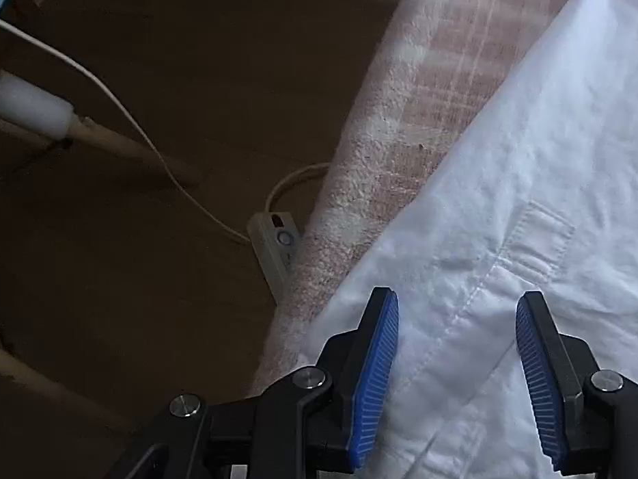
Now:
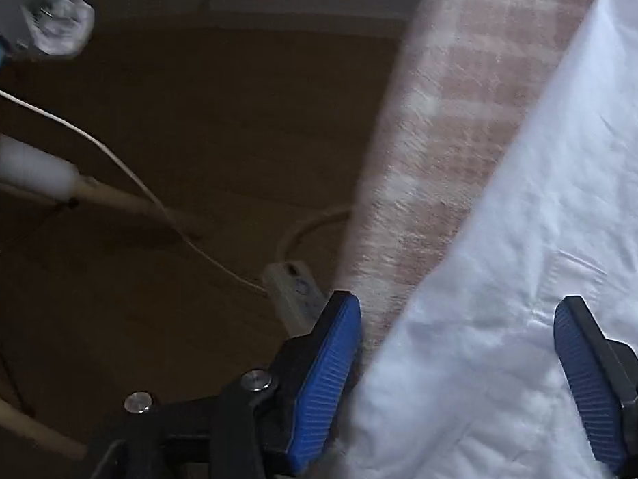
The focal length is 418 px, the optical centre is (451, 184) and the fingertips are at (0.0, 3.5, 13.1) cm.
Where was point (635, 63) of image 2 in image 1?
[625, 34]
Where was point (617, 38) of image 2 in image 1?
[610, 9]
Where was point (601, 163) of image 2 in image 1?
[580, 122]
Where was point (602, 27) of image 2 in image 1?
out of view
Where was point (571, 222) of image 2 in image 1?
[544, 175]
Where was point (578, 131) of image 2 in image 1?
[560, 91]
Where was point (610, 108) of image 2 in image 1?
[594, 73]
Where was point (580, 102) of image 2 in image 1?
[565, 64]
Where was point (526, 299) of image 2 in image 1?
[492, 244]
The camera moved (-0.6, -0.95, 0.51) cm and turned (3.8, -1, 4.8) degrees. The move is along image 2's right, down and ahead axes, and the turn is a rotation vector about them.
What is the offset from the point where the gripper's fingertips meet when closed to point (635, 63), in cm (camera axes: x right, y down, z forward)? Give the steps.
Same point in image 1: (625, 34)
Lens distortion: too large to triangulate
Estimated depth ~ 16.5 cm
Right of the camera ~ 8.1 cm
Down from the camera ~ -5.3 cm
From the fingertips = (right, down, depth) - fingertips = (8.1, -5.3, 16.5) - (0.0, 3.5, 13.1) = (8.1, -8.8, 3.4) cm
Is that point where the fingertips would close? no
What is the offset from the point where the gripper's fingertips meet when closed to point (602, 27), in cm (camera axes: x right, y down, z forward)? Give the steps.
Same point in image 1: out of view, so can't triangulate
Estimated depth ~ 17.1 cm
Right of the camera ~ 6.8 cm
Down from the camera ~ -7.1 cm
From the fingertips = (right, down, depth) - fingertips = (6.8, -7.1, 17.1) - (0.0, 3.5, 13.1) = (6.8, -10.6, 4.0) cm
Is that point where the fingertips would close? no
